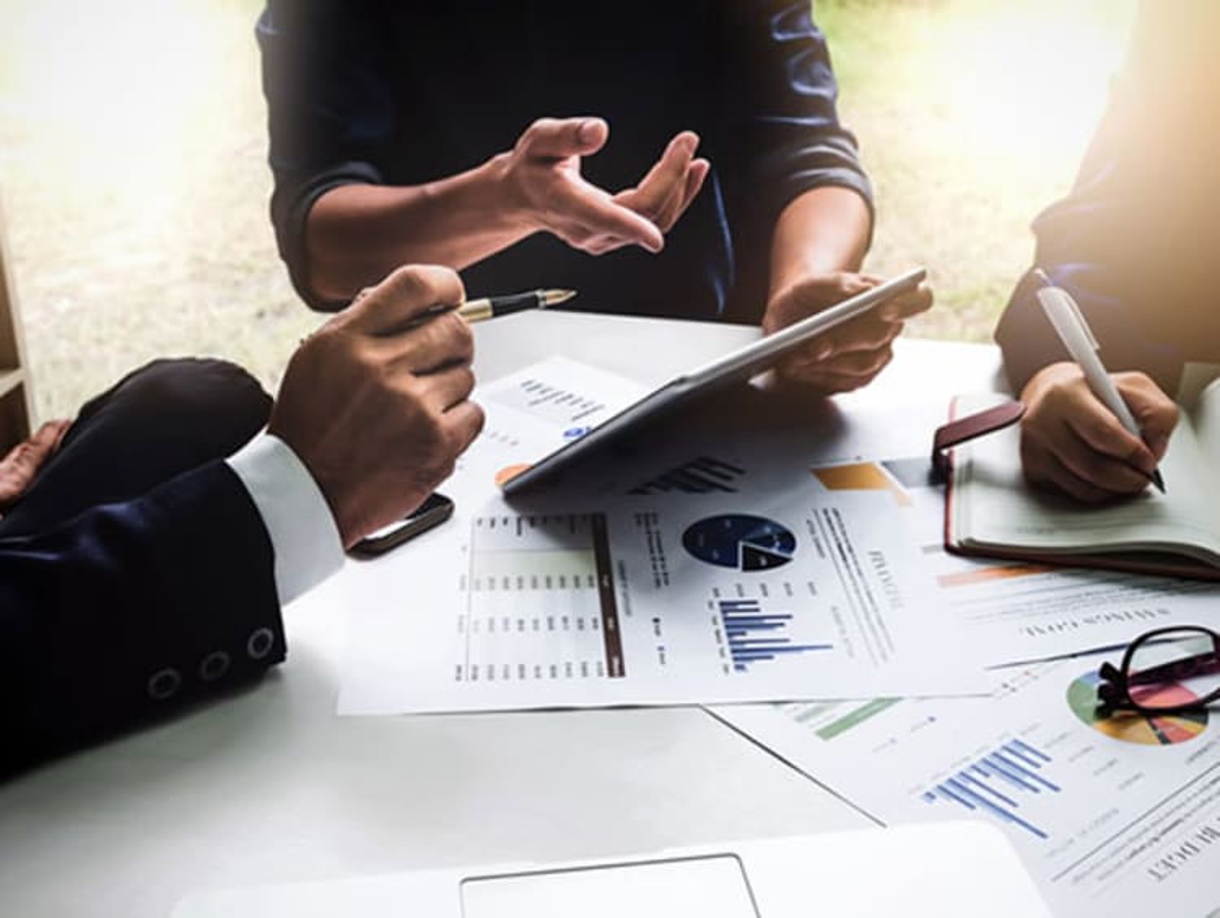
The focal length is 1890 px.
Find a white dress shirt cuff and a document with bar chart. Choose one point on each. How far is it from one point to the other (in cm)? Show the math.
White dress shirt cuff: at (290, 515), depth ~ 84.0 cm
Document with bar chart: at (653, 609), depth ~ 87.6 cm
Offset across the image ~ 16.8 cm
Depth offset = 87.6 - 84.0 = 3.6 cm
Straight-line distance = sqrt(offset across the image**2 + depth offset**2) = sqrt(16.8**2 + 3.6**2) = 17.2 cm
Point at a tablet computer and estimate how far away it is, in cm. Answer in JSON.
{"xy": [711, 380], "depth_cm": 88.1}
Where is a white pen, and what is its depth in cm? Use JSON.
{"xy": [1087, 355], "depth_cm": 99.5}
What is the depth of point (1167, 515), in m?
0.937
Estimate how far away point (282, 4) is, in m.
1.339
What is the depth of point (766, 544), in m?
0.929
